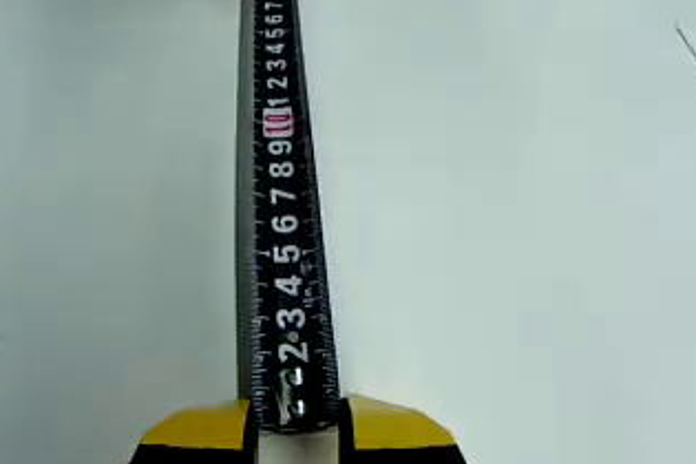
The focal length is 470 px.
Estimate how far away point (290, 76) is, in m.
0.178
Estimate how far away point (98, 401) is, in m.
0.122
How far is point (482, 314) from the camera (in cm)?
14.3
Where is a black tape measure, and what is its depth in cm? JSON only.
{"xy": [286, 275], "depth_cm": 13.4}
